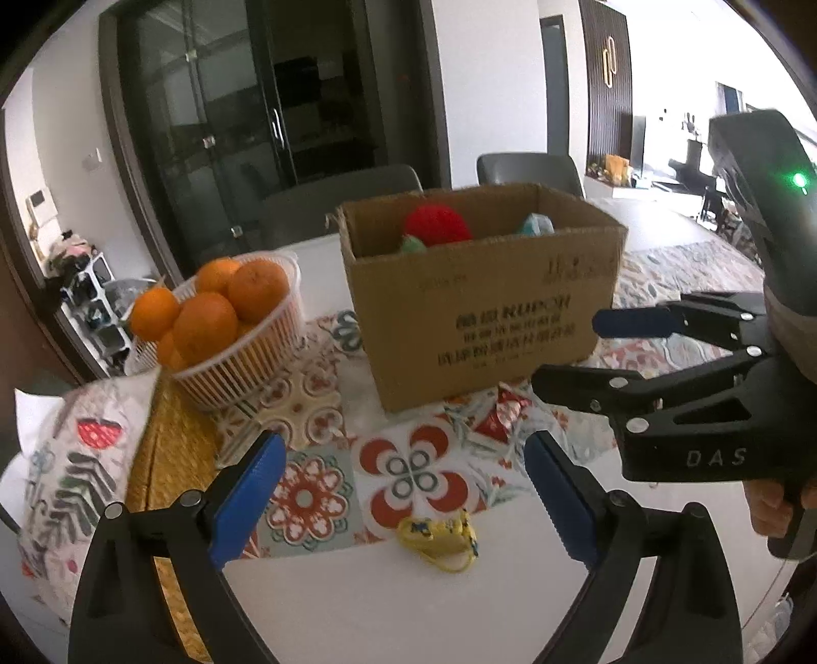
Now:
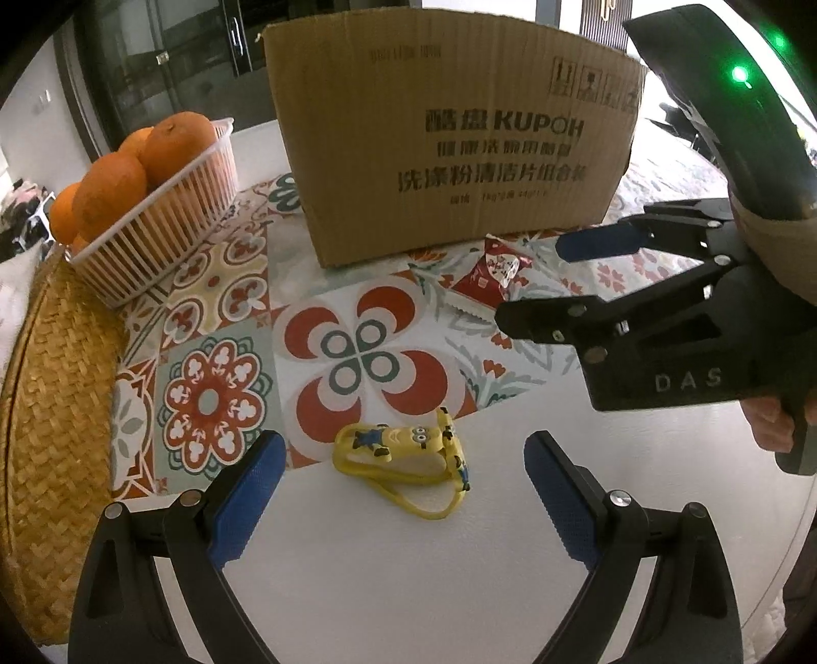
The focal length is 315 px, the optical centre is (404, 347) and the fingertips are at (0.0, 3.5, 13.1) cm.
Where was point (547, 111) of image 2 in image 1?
[541, 296]
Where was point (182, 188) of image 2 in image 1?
[268, 330]
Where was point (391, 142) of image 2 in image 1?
[433, 338]
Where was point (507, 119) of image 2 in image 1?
[512, 311]
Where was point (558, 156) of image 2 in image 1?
[552, 323]
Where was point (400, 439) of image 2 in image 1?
[438, 527]
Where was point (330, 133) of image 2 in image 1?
[393, 335]
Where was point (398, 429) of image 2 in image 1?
[437, 521]
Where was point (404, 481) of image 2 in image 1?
[439, 551]
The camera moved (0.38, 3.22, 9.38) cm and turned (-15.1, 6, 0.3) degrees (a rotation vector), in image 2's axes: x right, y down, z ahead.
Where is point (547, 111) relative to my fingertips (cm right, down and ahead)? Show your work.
Match in image 1: (541, 296)
Lens distortion: too large to triangulate
Depth ~ 12.3 cm
Right of the camera ~ 7.8 cm
Down from the camera ~ -13.0 cm
From the fingertips = (right, down, depth) - fingertips = (7.8, -13.0, 12.3) - (0.0, 3.5, 13.1) = (7.8, -16.5, -0.8) cm
Between the fingers? no
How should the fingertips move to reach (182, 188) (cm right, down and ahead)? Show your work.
Match in image 1: (268, 330)
Lens distortion: too large to triangulate
Depth ~ 17.4 cm
Right of the camera ~ -17.2 cm
Down from the camera ~ -12.3 cm
From the fingertips = (right, down, depth) - fingertips = (-17.2, -12.3, 17.4) - (0.0, 3.5, 13.1) = (-17.2, -15.8, 4.3) cm
Between the fingers? no
